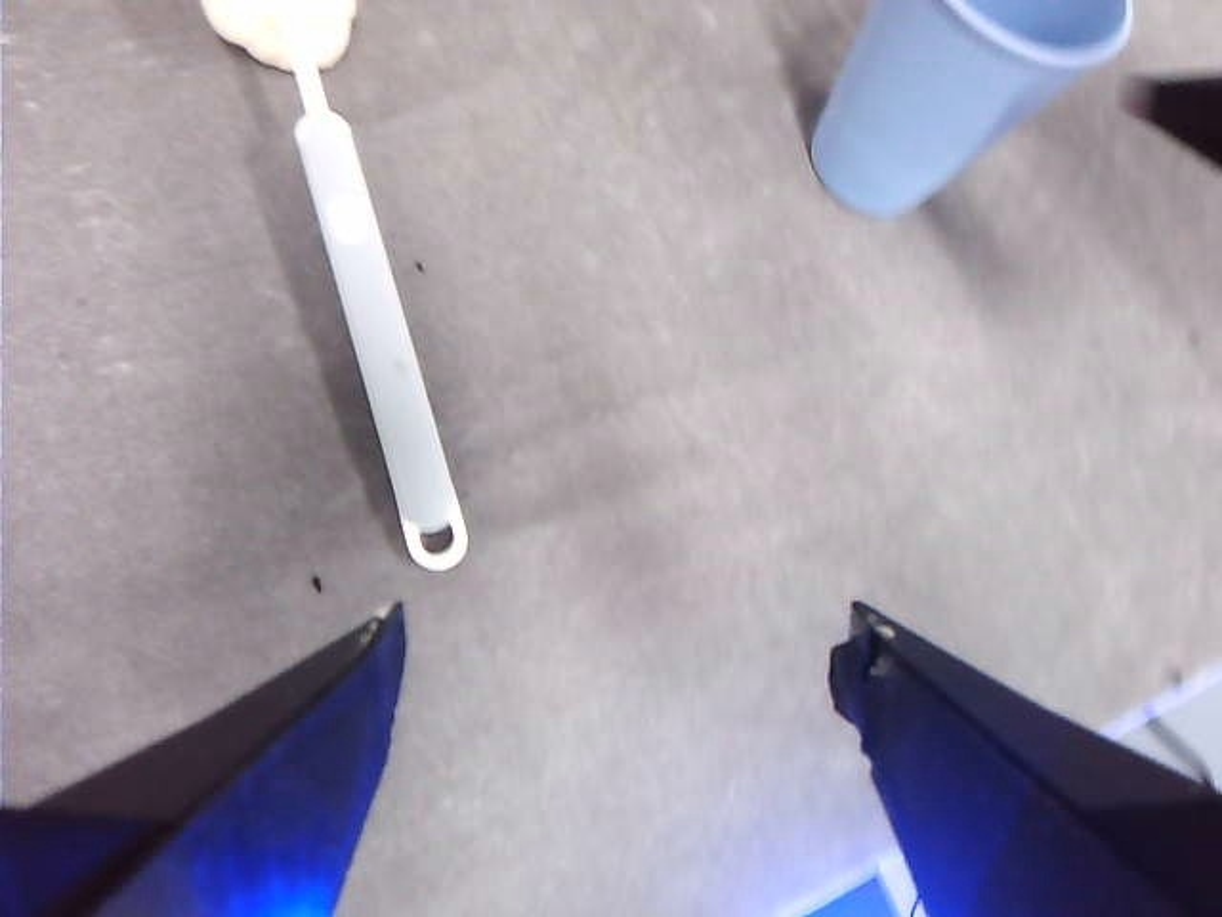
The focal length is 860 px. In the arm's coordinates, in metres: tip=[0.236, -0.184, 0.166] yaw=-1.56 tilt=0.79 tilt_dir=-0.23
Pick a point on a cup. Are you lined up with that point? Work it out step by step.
Cup: pixel (940, 75)
Where the gripper would land, going straight down: (511, 737)
Offset right in the image ≈ 0.123 m
Offset up in the image ≈ 0.205 m
Image right, in the arm's axes = (cos(yaw), sin(yaw)) = (cos(-1.56), sin(-1.56)) = (0.011, -1.000)
Image up, in the arm's axes = (-sin(yaw), cos(yaw)) = (1.000, 0.011)
Move = offset right · image right + offset up · image up = 0.123 · (0.011, -1.000) + 0.205 · (1.000, 0.011) = (0.206, -0.121) m
New position = tip + move = (0.236, -0.184) + (0.206, -0.121) = (0.442, -0.305) m
Length of the move = √(0.206² + (-0.121)²) = 0.239 m
Lined up (within 0.02 m)? 0.239 ≥ 0.02, so no
